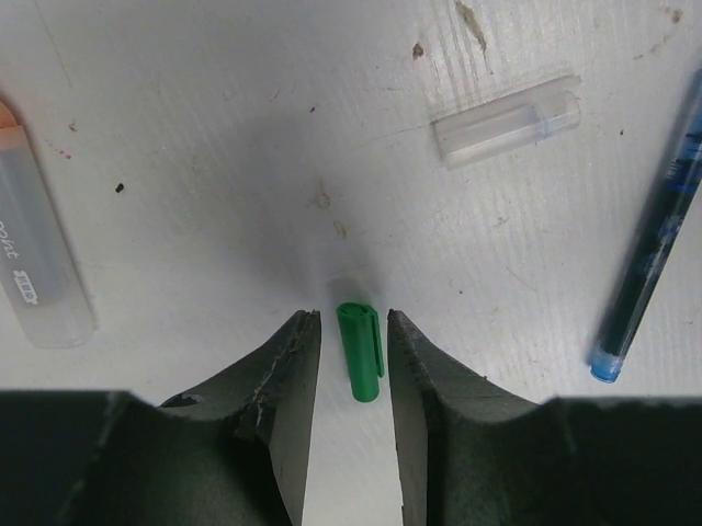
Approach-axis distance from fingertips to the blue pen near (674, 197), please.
2.3 centimetres
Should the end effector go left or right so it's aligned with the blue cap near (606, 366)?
Right
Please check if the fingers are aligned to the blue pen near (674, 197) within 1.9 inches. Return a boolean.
False
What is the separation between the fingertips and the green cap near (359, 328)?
0.9 centimetres
